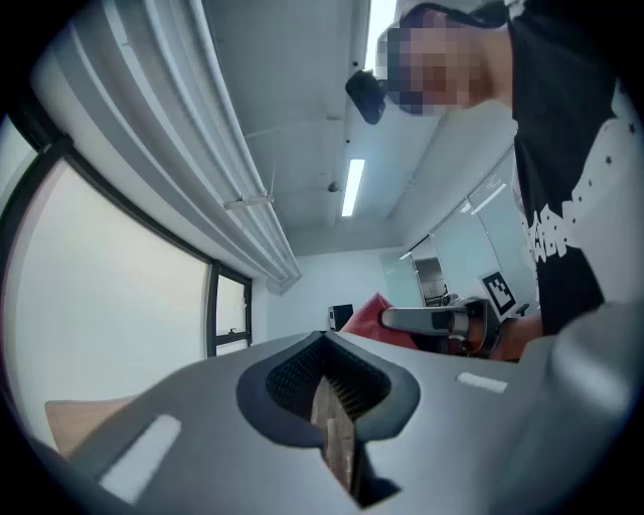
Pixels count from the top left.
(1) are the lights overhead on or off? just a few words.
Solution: they're switched on
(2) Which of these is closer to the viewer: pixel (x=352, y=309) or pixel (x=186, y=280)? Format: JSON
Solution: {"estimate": "pixel (x=186, y=280)"}
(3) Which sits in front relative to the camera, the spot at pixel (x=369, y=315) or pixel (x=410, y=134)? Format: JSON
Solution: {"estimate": "spot at pixel (x=369, y=315)"}
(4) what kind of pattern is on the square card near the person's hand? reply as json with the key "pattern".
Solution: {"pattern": "black and white blocky marker"}
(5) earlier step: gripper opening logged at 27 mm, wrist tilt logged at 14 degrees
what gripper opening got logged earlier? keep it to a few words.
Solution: 27 mm
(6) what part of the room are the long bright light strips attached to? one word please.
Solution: ceiling
